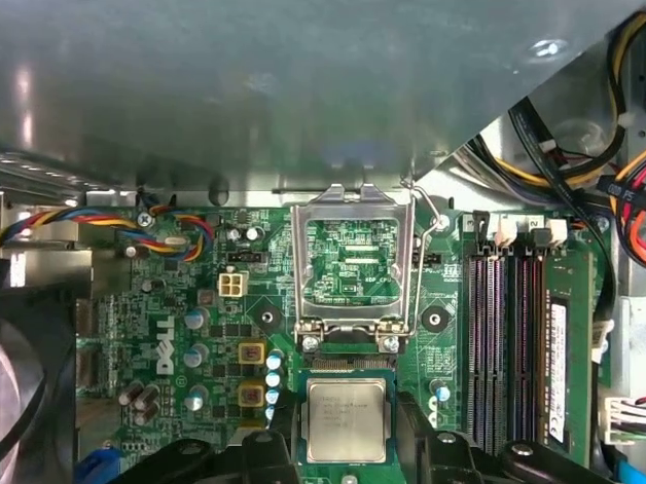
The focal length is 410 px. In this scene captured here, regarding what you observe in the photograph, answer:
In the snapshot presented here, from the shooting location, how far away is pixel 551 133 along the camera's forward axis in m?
0.195

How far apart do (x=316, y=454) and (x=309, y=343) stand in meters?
0.046

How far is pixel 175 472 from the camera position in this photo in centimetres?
9.1

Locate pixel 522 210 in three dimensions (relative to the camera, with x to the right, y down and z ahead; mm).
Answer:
(90, -14, 184)

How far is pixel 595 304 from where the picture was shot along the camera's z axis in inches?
6.94

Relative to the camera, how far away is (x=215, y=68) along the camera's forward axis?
0.207 ft

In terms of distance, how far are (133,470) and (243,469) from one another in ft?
0.080

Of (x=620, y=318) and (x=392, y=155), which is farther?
(x=620, y=318)

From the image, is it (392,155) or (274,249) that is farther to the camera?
(274,249)

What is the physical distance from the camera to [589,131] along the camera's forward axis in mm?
194

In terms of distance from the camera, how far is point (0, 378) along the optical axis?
119 mm

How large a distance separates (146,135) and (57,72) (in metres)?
0.036

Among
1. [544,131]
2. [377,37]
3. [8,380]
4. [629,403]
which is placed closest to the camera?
[377,37]

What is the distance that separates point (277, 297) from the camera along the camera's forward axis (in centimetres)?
18.4

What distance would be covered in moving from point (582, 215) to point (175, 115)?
6.38 inches

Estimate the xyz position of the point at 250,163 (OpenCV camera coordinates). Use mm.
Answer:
(-24, -26, 134)

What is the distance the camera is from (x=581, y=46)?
55 mm

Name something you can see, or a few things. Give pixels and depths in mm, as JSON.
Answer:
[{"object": "black fan", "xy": [31, 384], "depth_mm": 123}, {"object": "green motherboard", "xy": [189, 303], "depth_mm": 184}, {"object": "cpu", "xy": [346, 419], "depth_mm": 149}]
